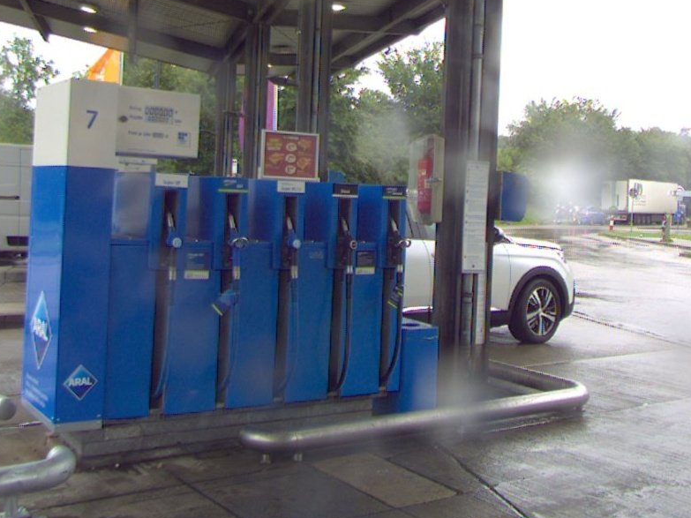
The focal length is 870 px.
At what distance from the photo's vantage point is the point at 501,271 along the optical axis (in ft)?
29.9

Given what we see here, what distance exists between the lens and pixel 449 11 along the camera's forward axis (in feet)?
20.7

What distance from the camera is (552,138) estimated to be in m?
76.6

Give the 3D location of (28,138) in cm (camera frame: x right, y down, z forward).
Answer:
(-177, -64, 475)

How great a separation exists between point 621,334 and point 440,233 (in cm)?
398

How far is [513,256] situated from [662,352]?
1703 mm

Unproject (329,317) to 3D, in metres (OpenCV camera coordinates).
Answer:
(-0.11, 0.35, 5.62)

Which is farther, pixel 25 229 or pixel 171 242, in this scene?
pixel 171 242

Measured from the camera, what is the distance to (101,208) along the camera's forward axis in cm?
464

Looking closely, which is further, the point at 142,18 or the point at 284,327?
the point at 142,18

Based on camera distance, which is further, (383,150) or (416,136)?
(383,150)

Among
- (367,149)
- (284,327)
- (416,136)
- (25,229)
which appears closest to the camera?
(25,229)

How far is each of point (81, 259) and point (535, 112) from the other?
7571 centimetres

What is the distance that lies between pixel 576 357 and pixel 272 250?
13.3 ft

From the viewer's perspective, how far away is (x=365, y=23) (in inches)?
753

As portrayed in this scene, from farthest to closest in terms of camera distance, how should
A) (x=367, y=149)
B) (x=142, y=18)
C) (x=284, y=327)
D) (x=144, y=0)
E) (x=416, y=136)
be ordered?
(x=367, y=149) > (x=142, y=18) > (x=144, y=0) > (x=416, y=136) > (x=284, y=327)

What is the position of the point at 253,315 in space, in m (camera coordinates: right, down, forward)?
(-0.56, 0.32, 5.26)

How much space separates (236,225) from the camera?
509cm

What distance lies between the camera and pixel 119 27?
21515mm

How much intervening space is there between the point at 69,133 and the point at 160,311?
104 cm

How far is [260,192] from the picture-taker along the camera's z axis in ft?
17.6

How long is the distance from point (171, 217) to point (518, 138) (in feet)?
245

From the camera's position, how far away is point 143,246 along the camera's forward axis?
15.7 feet
